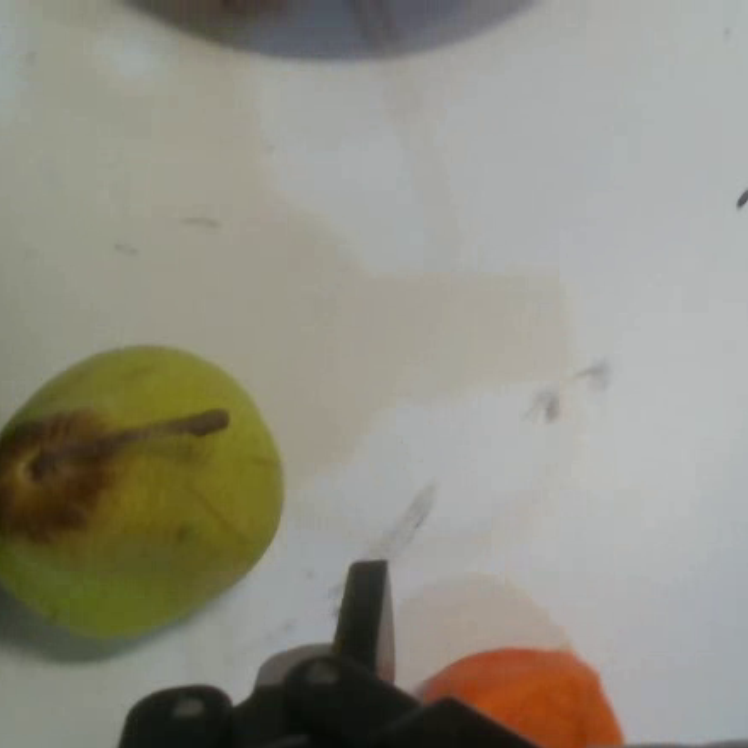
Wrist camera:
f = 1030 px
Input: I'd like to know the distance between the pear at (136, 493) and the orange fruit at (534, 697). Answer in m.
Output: 0.113m.
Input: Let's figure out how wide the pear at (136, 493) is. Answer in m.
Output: 0.077m.
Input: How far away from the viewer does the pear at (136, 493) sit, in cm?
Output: 23.6cm.
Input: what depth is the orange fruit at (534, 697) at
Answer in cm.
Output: 26.6cm.
